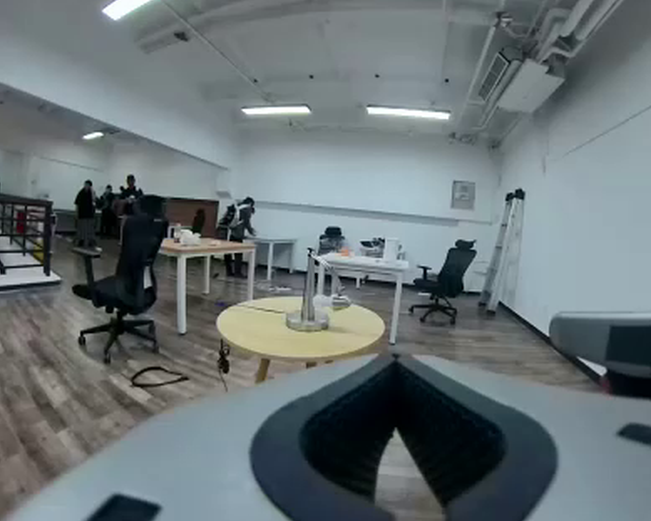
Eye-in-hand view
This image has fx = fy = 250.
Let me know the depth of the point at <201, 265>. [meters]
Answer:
5.26
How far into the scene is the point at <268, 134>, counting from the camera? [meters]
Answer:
5.50
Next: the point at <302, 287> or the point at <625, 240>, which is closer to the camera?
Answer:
point at <625, 240>
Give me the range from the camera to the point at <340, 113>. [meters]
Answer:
4.46
